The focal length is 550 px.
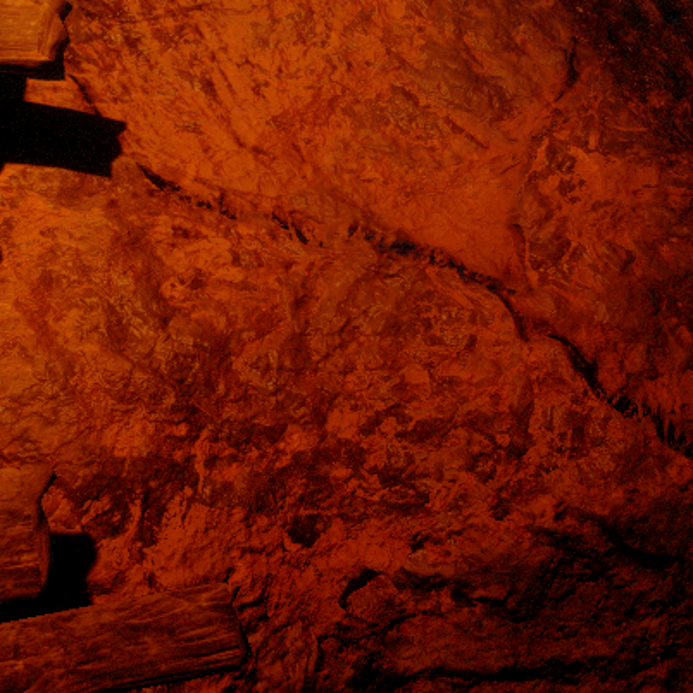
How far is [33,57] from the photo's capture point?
1.53m

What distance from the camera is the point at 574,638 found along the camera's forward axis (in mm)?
1611

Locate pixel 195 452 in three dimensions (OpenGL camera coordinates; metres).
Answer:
(-0.40, -0.28, -1.60)

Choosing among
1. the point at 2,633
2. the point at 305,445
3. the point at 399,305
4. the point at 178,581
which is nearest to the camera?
the point at 2,633

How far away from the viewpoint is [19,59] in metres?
1.53

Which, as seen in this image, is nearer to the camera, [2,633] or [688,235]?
[2,633]

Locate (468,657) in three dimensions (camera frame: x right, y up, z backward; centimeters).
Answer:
(37, -91, -164)

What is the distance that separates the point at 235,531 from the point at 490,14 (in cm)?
230

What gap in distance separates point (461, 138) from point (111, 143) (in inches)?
50.4

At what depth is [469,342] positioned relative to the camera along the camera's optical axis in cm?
179

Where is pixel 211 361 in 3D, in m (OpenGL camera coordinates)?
(-0.39, -0.04, -1.72)

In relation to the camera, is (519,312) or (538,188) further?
(538,188)

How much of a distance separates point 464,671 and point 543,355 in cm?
95

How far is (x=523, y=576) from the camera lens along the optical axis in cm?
162

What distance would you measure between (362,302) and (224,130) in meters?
0.89

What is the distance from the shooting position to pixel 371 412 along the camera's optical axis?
5.72 ft

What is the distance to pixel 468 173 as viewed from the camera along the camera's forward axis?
6.86 feet

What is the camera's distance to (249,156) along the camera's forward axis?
2100 mm

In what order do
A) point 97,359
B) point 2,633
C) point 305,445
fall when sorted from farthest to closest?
point 305,445, point 97,359, point 2,633

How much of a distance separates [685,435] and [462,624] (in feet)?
2.90

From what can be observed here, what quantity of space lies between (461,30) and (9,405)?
2164 mm

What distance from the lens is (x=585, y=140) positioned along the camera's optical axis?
6.66 feet

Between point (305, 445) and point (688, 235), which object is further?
point (688, 235)
